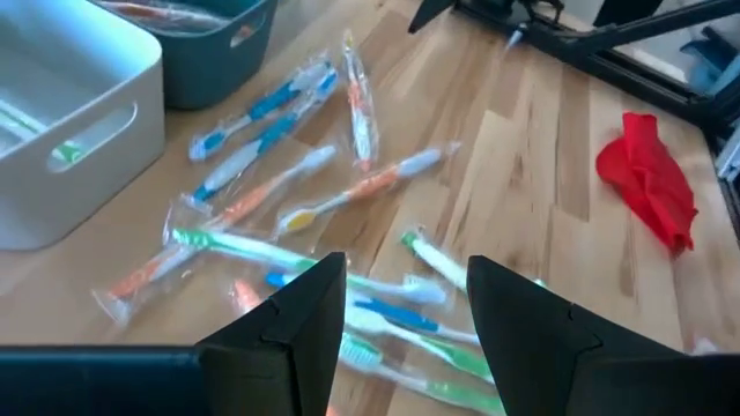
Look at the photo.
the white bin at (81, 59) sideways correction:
21.7 centimetres to the left
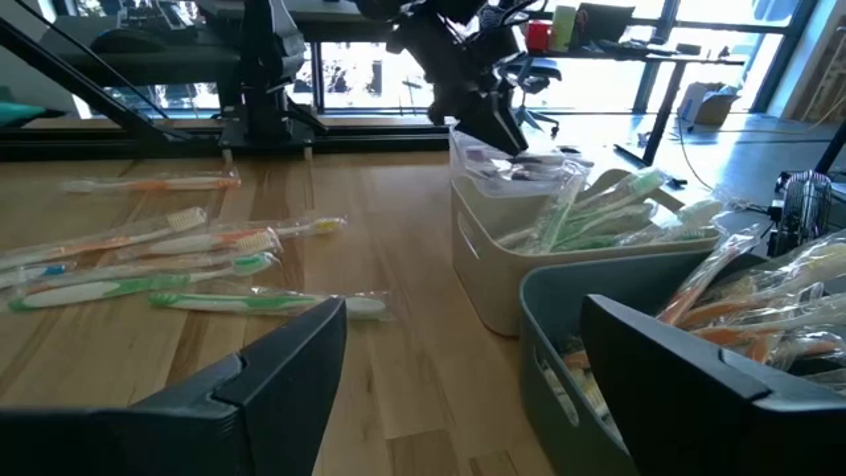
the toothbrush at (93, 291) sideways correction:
27.6 centimetres to the left
